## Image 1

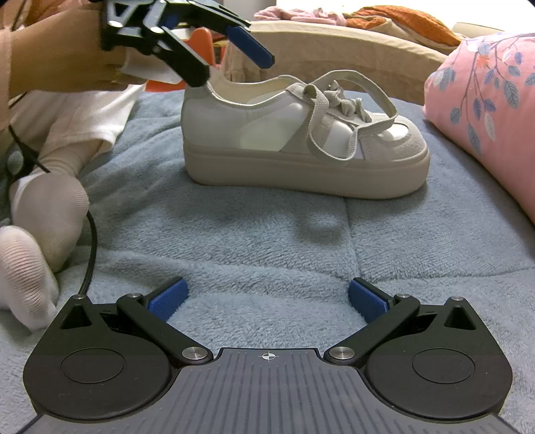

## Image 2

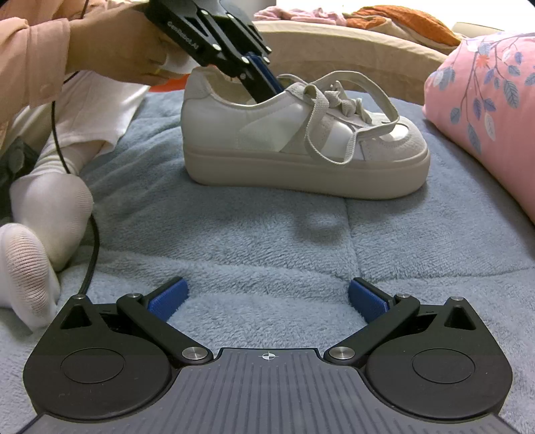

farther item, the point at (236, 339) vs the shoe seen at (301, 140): The shoe seen at (301, 140)
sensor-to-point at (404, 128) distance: 19.5 centimeters
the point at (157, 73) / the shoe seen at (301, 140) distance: 14.3 centimeters
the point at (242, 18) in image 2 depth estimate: 19.0 centimeters
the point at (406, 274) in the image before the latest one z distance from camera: 14.6 centimeters
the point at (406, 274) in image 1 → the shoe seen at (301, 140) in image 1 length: 12.1 centimeters
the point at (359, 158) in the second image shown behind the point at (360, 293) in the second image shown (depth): 5.6 centimeters
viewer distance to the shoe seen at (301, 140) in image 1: 17.5 centimeters
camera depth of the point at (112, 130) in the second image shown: 29.4 centimeters
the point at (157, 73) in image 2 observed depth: 17.8 centimeters
